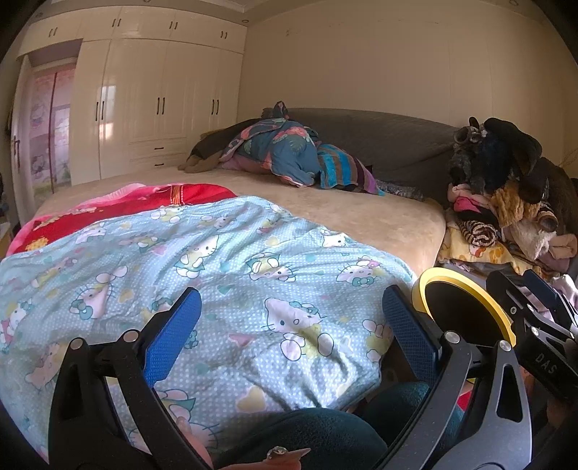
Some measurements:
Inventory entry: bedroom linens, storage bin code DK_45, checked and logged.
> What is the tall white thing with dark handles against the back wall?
A wardrobe
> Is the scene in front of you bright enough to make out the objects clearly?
Yes, the room is lit well enough to see the objects clearly.
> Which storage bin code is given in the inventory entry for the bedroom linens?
DK_45
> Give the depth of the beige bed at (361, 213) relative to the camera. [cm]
88.0
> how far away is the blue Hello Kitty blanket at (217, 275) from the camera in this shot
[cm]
39.6
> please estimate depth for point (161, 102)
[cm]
207.6
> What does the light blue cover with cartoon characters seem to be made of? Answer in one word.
Fabric
